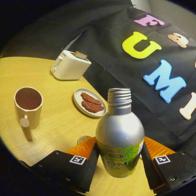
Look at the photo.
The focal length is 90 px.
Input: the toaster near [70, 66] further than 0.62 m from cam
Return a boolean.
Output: false
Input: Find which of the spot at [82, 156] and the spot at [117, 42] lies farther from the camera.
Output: the spot at [117, 42]
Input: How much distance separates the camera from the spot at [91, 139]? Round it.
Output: 0.13 m
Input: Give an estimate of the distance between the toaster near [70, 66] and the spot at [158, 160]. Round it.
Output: 0.54 m
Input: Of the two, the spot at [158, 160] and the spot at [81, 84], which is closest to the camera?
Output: the spot at [158, 160]
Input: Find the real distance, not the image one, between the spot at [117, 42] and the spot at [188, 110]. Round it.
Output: 0.94 m
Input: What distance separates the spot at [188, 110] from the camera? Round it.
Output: 0.45 m
